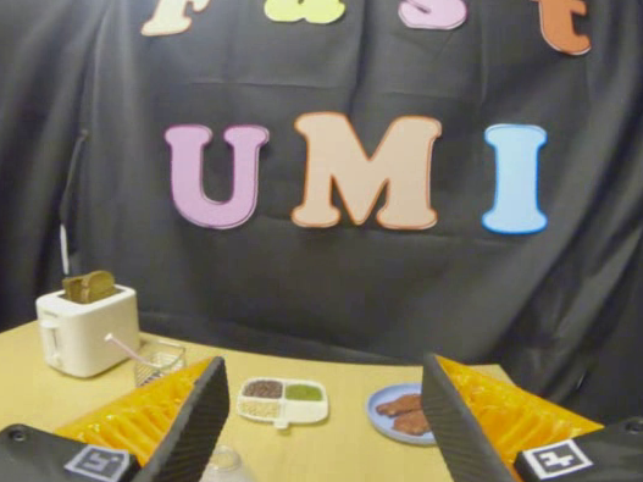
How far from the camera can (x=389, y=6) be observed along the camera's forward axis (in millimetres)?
914

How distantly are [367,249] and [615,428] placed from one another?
0.902 meters

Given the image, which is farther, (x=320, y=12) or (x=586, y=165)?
(x=320, y=12)

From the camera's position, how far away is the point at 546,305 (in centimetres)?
85.1

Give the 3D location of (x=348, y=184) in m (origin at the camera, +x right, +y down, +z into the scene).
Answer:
(0.065, -0.157, 0.968)

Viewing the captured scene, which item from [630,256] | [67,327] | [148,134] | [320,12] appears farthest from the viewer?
[148,134]

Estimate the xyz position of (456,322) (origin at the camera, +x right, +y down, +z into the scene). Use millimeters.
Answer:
(327, 234, 921)

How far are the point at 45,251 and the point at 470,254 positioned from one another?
1.229 m

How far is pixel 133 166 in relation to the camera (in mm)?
1090

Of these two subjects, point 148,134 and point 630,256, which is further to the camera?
point 148,134

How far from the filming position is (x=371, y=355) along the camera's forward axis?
0.980 m

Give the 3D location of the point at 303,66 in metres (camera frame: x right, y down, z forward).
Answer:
(-0.052, -0.534, 0.979)

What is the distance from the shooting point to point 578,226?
81.0 centimetres

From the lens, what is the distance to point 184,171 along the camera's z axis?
1069mm

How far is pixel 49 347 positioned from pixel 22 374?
10.7cm

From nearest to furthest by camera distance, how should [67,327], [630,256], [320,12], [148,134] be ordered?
[67,327] → [630,256] → [320,12] → [148,134]

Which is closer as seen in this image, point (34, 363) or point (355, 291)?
point (34, 363)

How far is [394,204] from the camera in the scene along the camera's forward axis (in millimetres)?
948

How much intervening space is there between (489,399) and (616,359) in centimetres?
95.5

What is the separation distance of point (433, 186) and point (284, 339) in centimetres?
59.0

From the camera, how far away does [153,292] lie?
1115mm

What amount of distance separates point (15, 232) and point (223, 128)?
742 millimetres

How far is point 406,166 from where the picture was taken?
36.81 inches
